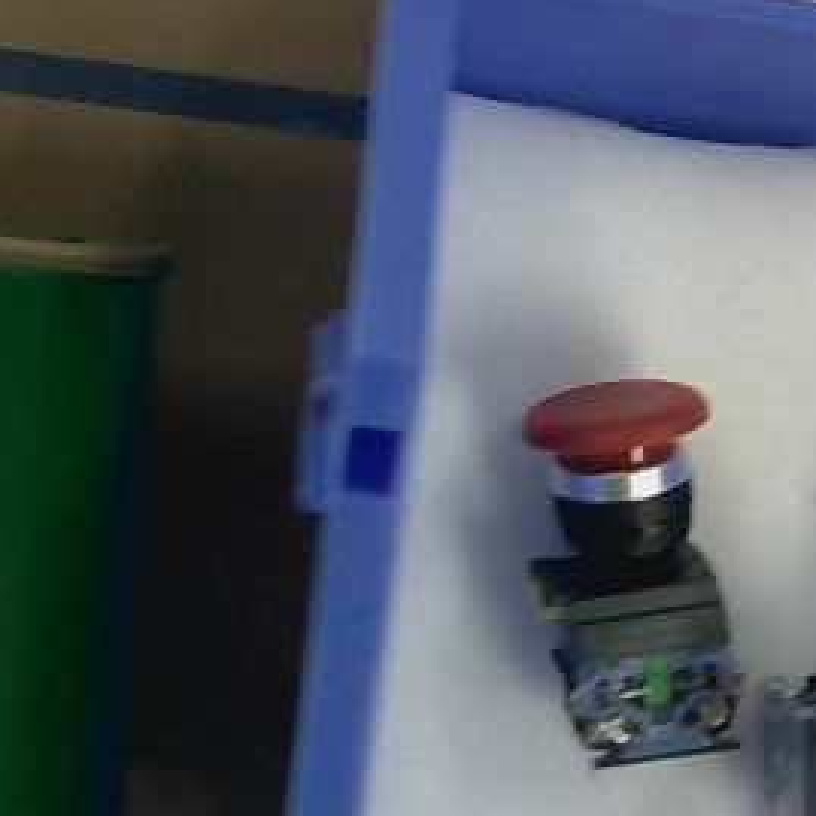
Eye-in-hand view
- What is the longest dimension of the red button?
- 3.6 cm
